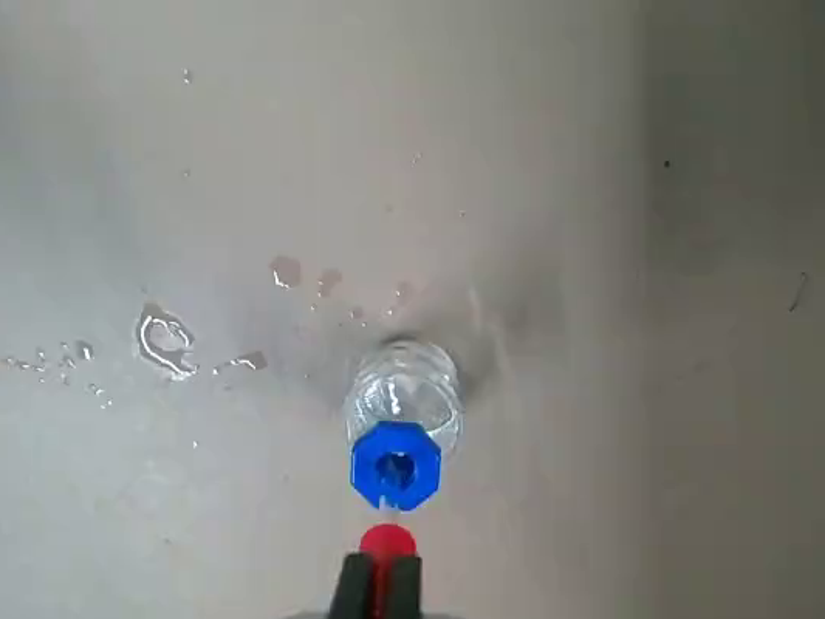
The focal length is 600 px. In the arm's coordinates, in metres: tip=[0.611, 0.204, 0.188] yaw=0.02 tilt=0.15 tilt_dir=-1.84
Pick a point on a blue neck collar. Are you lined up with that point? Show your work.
Blue neck collar: pixel (395, 466)
Where the gripper would land: (394, 528)
Gap right in the image ≈ -0.004 m
Gap up in the image ≈ -0.004 m
Image right, in the arm's axes = (cos(yaw), sin(yaw)) = (cos(0.02), sin(0.02)) = (1.000, 0.020)
Image up, in the arm's axes = (-sin(yaw), cos(yaw)) = (-0.020, 1.000)
Move = gap right × image right + gap up × image up = -0.004 × (1.000, 0.020) + (-0.004) × (-0.020, 1.000) = (-0.004, -0.004) m
New position = tip + move = (0.611, 0.204) + (-0.004, -0.004) = (0.607, 0.200) m
Length of the move = √((-0.004)² + (-0.004)²) = 0.006 m
Lined up (within 0.02 m)? 0.006 < 0.02, so yes
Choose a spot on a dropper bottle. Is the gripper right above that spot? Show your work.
Dropper bottle: pixel (407, 386)
Where the gripper would land: (394, 528)
Gap right in the image ≈ -0.002 m
Gap up in the image ≈ 0.018 m
Image right, in the arm's axes = (cos(yaw), sin(yaw)) = (cos(0.02), sin(0.02)) = (1.000, 0.020)
Image up, in the arm's axes = (-sin(yaw), cos(yaw)) = (-0.020, 1.000)
Move = gap right × image right + gap up × image up = -0.002 × (1.000, 0.020) + 0.018 × (-0.020, 1.000) = (-0.002, 0.018) m
New position = tip + move = (0.611, 0.204) + (-0.002, 0.018) = (0.609, 0.222) m
Length of the move = √((-0.002)² + 0.018²) = 0.018 m
Lined up (within 0.02 m)? 0.018 < 0.02, so yes
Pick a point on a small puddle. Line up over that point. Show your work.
Small puddle: pixel (164, 342)
Where the gripper would land: (394, 528)
Gap right in the image ≈ -0.142 m
Gap up in the image ≈ 0.025 m
Image right, in the arm's axes = (cos(yaw), sin(yaw)) = (cos(0.02), sin(0.02)) = (1.000, 0.020)
Image up, in the arm's axes = (-sin(yaw), cos(yaw)) = (-0.020, 1.000)
Move = gap right × image right + gap up × image up = -0.142 × (1.000, 0.020) + 0.025 × (-0.020, 1.000) = (-0.142, 0.022) m
New position = tip + move = (0.611, 0.204) + (-0.142, 0.022) = (0.469, 0.226) m
Length of the move = √((-0.142)² + 0.022²) = 0.144 m
Lined up to begin with (within 0.02 m)? 0.144 ≥ 0.02, so no
